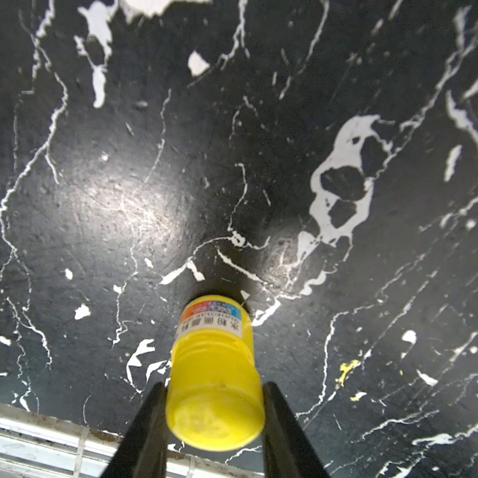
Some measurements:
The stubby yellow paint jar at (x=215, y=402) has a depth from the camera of 78 mm.
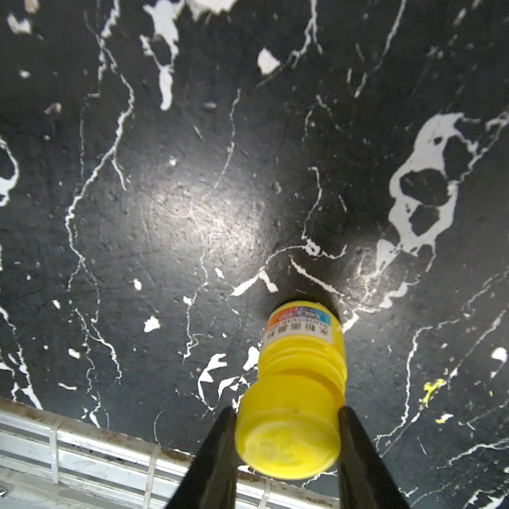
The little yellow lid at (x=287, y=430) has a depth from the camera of 78 mm.
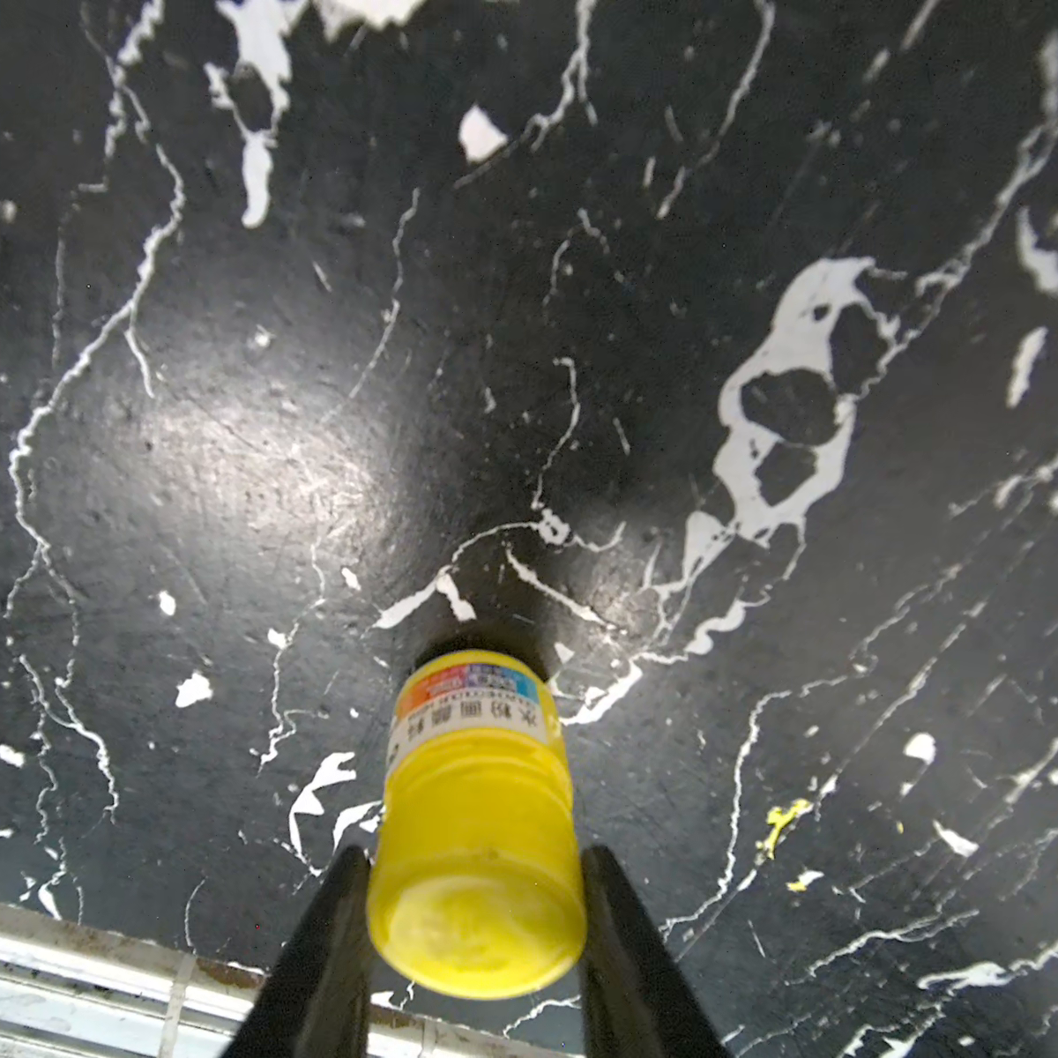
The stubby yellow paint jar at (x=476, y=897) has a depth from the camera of 78 mm.
